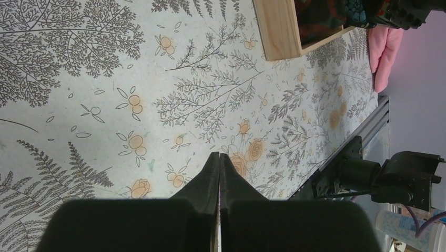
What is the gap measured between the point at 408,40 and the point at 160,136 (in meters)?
0.640

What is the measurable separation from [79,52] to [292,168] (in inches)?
12.31

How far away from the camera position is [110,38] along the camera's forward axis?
177 millimetres

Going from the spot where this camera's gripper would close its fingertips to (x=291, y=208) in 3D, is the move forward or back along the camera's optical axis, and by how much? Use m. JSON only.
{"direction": "back", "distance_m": 0.116}

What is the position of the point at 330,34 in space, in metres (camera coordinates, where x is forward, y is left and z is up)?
(0.293, -0.138, 0.122)

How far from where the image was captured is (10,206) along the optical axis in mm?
151

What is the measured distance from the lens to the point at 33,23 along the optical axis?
14.8 cm

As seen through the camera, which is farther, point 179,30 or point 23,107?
point 179,30

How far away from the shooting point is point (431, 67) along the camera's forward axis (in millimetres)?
537

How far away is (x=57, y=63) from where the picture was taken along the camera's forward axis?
15.8 centimetres

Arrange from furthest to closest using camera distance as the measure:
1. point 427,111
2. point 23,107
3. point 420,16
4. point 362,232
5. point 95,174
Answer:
point 427,111 → point 420,16 → point 95,174 → point 23,107 → point 362,232

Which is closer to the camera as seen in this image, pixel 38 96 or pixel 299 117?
pixel 38 96

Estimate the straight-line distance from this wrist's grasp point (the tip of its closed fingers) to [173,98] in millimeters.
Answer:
95

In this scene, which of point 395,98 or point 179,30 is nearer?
point 179,30

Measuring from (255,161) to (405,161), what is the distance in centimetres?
26.3

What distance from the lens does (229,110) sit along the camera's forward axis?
10.33 inches

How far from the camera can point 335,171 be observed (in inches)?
17.14

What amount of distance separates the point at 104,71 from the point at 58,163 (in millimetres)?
77

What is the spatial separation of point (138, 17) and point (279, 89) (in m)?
0.201

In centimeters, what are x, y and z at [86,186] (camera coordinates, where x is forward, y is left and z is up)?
(17.8, 10.9, -4.6)

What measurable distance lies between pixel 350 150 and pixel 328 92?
0.151m

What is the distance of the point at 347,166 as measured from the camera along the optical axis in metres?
0.430

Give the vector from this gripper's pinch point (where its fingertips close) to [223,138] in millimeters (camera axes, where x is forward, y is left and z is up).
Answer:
(113, -2, 7)

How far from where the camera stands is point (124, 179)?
196 mm

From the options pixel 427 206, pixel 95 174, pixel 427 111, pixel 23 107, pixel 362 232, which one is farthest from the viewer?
pixel 427 111

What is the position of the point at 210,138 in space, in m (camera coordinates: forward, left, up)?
(0.250, 0.014, -0.012)

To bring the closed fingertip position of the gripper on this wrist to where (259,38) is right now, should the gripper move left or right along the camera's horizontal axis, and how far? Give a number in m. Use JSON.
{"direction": "right", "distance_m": 0.047}
